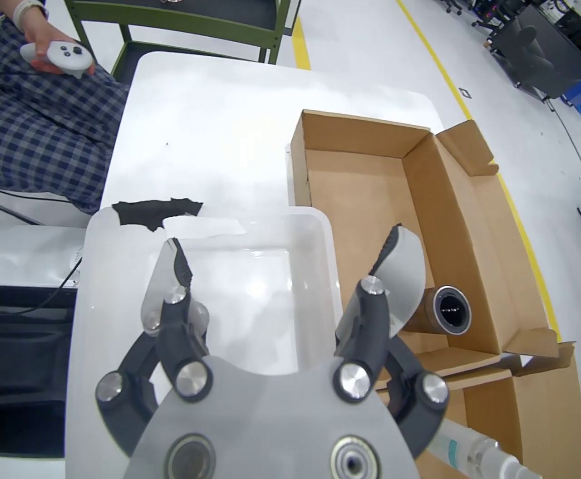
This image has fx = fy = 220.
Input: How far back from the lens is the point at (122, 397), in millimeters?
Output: 64 millimeters
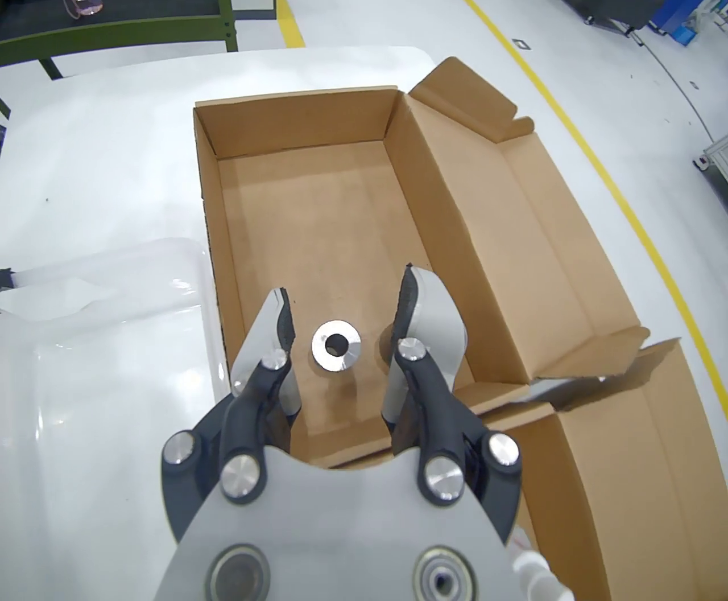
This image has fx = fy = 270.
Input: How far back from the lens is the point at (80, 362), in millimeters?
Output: 229 millimeters
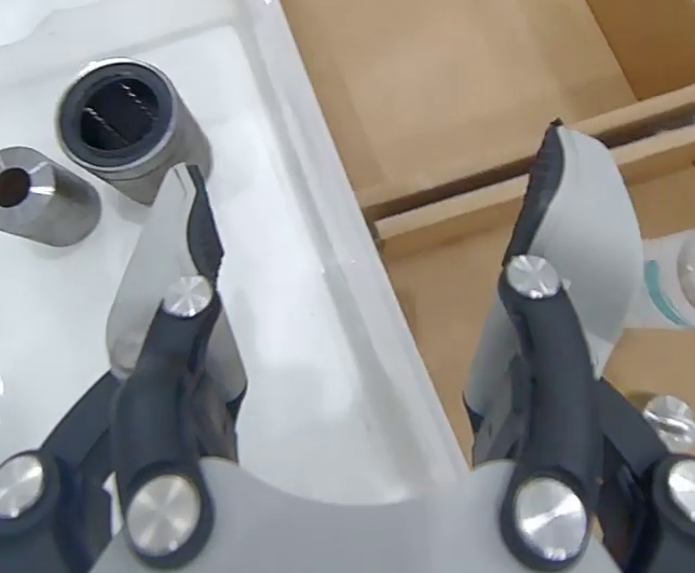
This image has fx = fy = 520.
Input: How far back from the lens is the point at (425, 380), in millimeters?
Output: 178 millimeters
